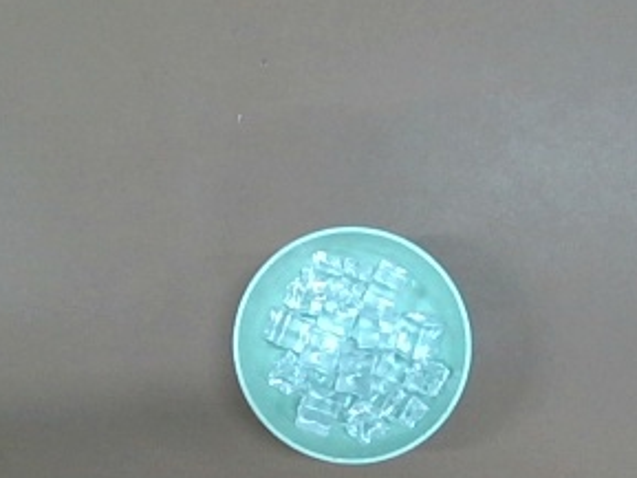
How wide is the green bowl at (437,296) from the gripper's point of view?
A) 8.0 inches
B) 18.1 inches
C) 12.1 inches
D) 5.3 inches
D) 5.3 inches
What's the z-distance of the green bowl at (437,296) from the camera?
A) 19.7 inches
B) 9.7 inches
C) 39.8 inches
A) 19.7 inches
